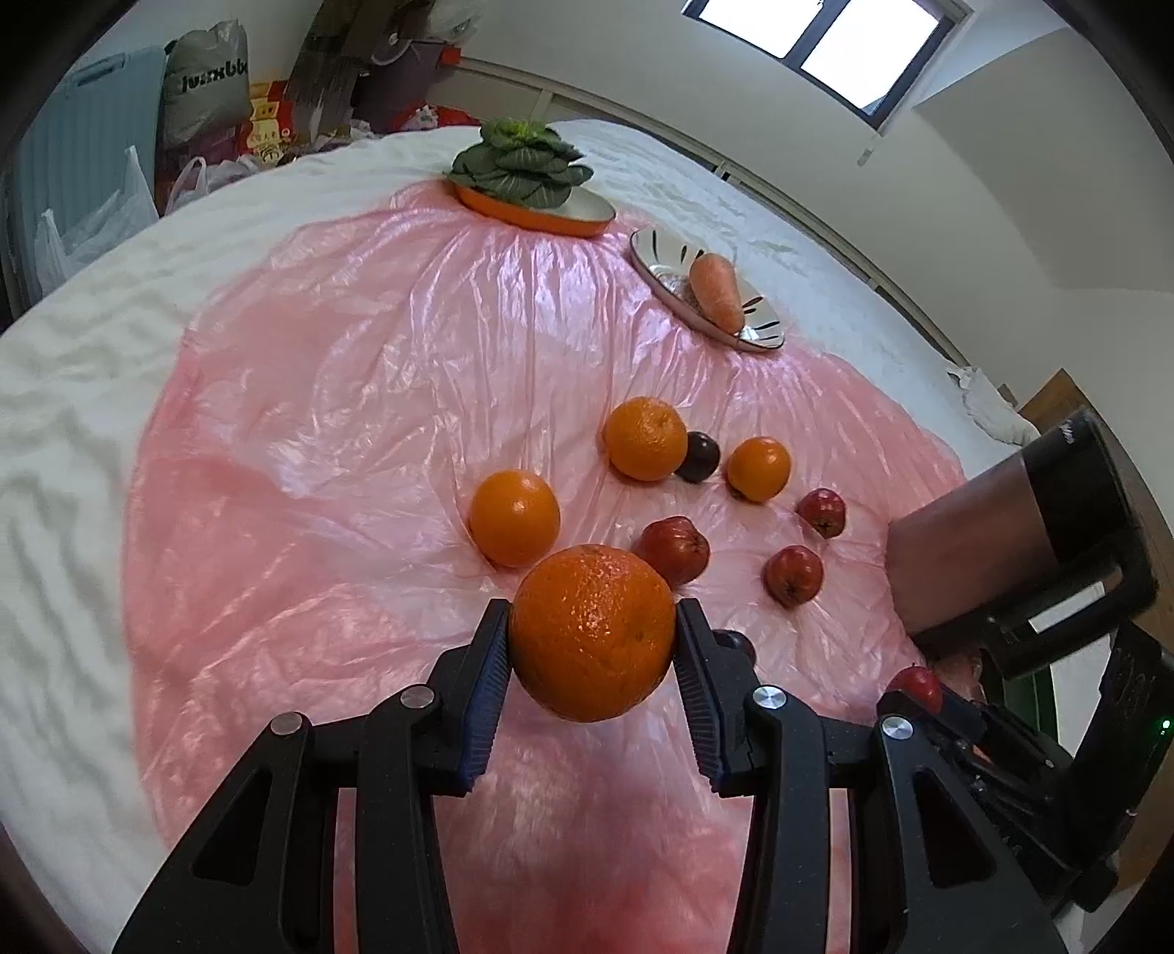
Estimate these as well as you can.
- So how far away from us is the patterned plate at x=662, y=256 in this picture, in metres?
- Somewhere near 0.456 m.
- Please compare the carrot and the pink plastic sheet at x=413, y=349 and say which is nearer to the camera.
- It's the pink plastic sheet.
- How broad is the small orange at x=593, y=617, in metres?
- 0.039 m or so.
